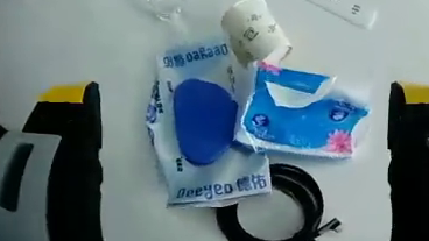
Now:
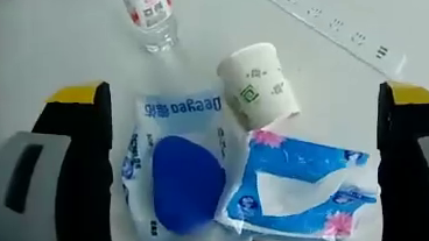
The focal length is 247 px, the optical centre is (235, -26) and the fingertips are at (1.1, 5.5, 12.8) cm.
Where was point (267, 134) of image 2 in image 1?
[268, 65]
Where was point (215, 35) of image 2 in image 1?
[214, 3]
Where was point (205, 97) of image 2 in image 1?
[214, 44]
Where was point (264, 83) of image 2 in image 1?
[261, 24]
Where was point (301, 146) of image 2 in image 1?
[297, 74]
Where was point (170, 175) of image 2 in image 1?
[190, 112]
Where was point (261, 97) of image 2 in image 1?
[260, 34]
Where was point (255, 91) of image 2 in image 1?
[255, 30]
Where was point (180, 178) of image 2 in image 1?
[199, 114]
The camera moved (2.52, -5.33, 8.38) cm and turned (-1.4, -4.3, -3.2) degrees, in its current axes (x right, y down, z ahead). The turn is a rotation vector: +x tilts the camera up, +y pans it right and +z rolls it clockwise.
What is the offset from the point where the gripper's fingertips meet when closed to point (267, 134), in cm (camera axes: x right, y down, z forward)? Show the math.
Same point in image 1: (268, 65)
Lens distortion: too large to triangulate
Depth by eye ≈ 20.8 cm
Right of the camera ≈ 3.2 cm
Down from the camera ≈ 16.0 cm
From the fingertips = (right, down, depth) - fingertips = (3.2, 16.0, 20.8) - (1.1, 5.5, 12.8) = (2.1, 10.5, 8.0) cm
Between the fingers? no
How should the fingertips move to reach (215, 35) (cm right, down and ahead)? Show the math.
Same point in image 1: (214, 3)
Lens distortion: small
With the camera's turn undone = (214, 3) rotated by (1.4, 4.3, 3.2) degrees = (231, -4)
Shift in y = -4 - 35 = -39 px
Pixels from centre = -4 - (-26) = 22 px
Depth = (focal length * move down - pixels from centre * move ahead) / shift = (247 * (-5.33) - 22 * 8.38) / (-39) = (-1316.51 - 184.36) / (-39) = -1500.87 / (-39) = 38.5 cm
Right of the camera ≈ -3.3 cm
Down from the camera ≈ 9.7 cm
From the fingertips = (right, down, depth) - fingertips = (-3.3, 9.7, 38.5) - (1.1, 5.5, 12.8) = (-4.4, 4.2, 25.7) cm
Between the fingers? no
